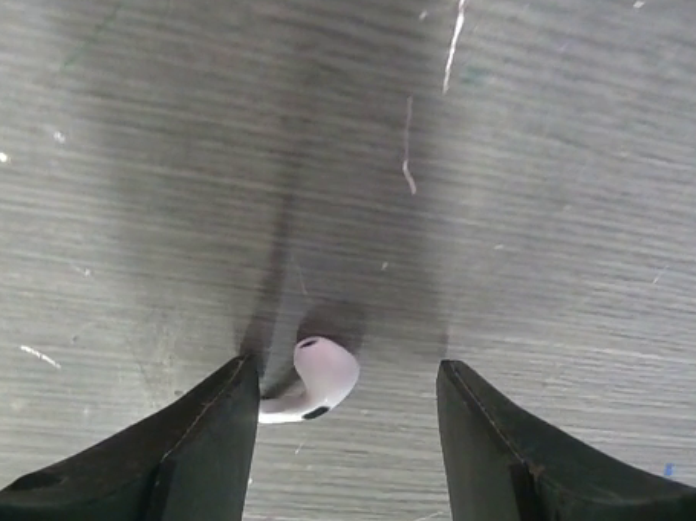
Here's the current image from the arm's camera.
Operator: I want the depth gap: how far behind the surface at (214,431) is the surface at (609,335)?
[a] 12 millimeters [b] 6 millimeters [c] 26 millimeters [d] 55 millimeters
Robot: [d]
Operator: As seen in the photo, which lies farther from the camera: the surface at (426,365) or the surface at (123,165)?
[a] the surface at (426,365) [b] the surface at (123,165)
Robot: [a]
Operator: Figure out whether the surface at (187,469) or the surface at (357,381) is nearer the camera.
[a] the surface at (187,469) [b] the surface at (357,381)
Robot: [a]
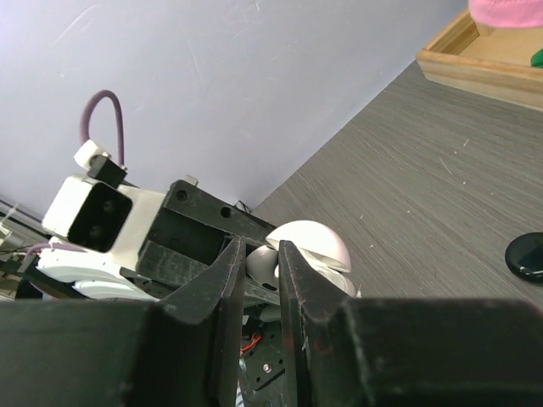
Operator: As seen in the photo, which lies farther from the camera: the surface at (373,357) or the surface at (13,191)?
[a] the surface at (373,357) [b] the surface at (13,191)
Robot: [b]
Operator: Figure out whether the surface at (479,208) or the surface at (398,34) is nearer the camera.
[a] the surface at (479,208) [b] the surface at (398,34)
Robot: [a]
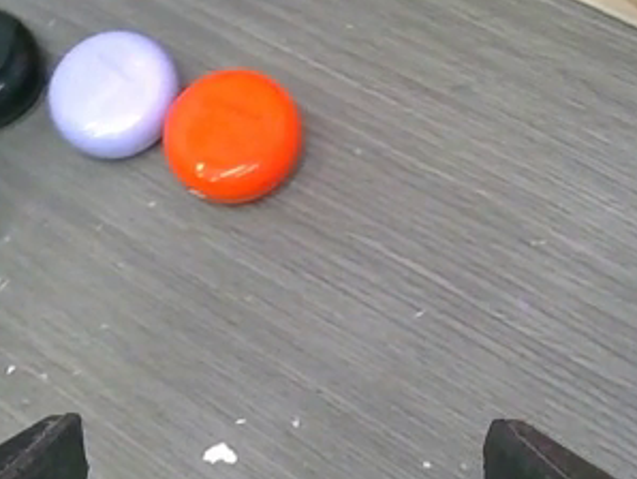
Operator: Figure out whether the surface at (189,41) or the surface at (246,302) is nearer the camera.
[a] the surface at (189,41) [b] the surface at (246,302)
Robot: [b]
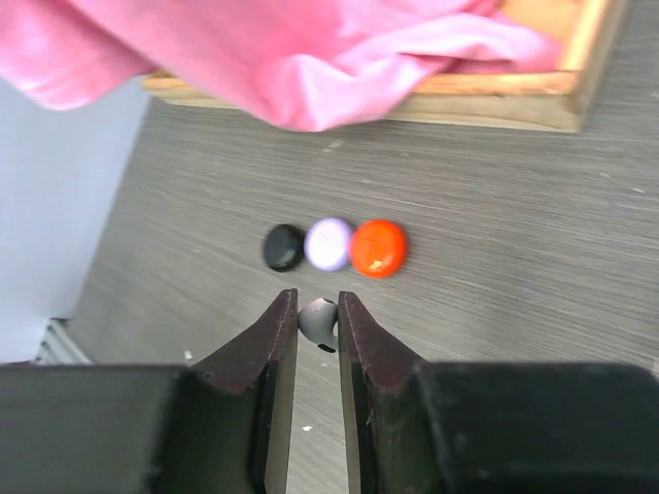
Operator: Figure out whether the surface at (326,433) or the surface at (486,81) is nearer the camera.
[a] the surface at (486,81) [b] the surface at (326,433)
Robot: [a]
